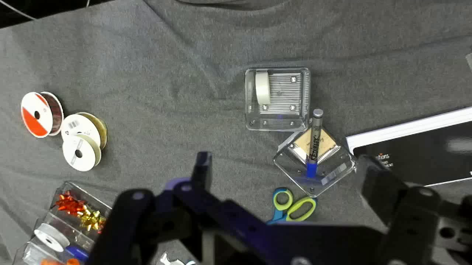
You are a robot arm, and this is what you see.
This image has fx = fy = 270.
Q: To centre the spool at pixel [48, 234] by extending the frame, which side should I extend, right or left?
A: left
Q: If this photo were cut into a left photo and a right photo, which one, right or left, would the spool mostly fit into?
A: left
